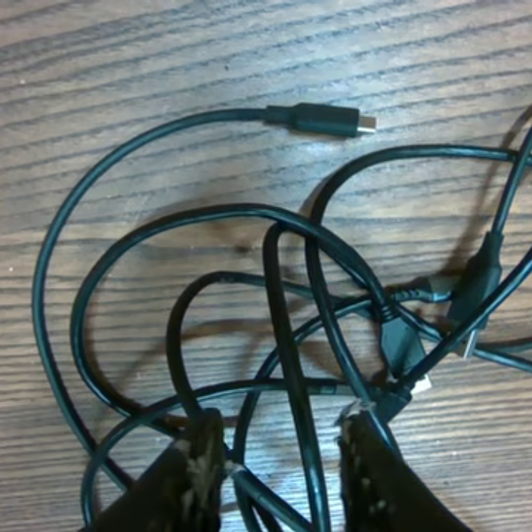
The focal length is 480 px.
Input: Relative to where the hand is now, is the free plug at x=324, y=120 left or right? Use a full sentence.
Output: The lateral correction needed for the free plug at x=324, y=120 is to the right.
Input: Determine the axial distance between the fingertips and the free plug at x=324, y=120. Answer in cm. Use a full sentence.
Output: The along-axis distance from the fingertips to the free plug at x=324, y=120 works out to 11.6 cm.
